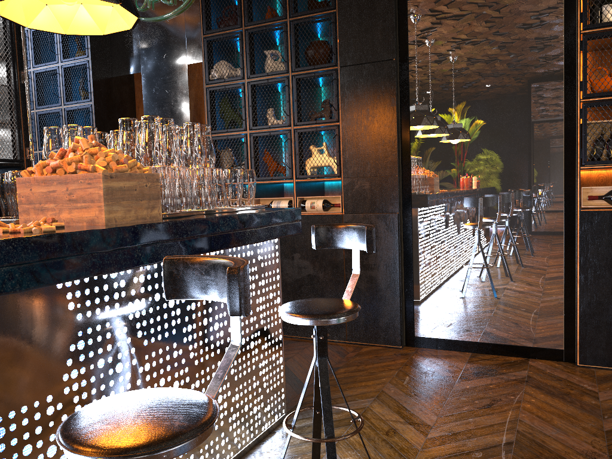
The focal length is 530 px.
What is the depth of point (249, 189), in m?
2.781
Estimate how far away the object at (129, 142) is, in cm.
226.1
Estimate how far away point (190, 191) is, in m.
2.456
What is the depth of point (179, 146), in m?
2.465
